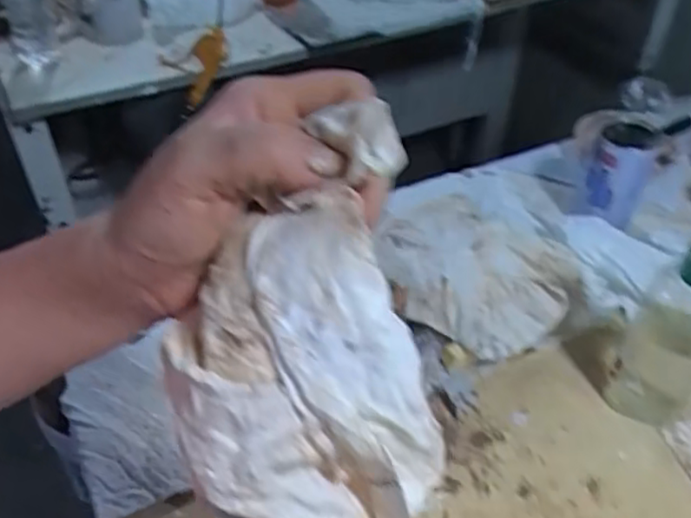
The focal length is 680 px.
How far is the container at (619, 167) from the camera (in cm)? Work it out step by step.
Edge pixels: (638, 119), (598, 216)
Physical span ≈ 11.4 cm
Span in pixels = √((638 - 598)² + (216 - 119)²) = 105 px
Depth = focal length × physical span / span in pixels = 680 × 11.4 / 105 = 73.8 cm
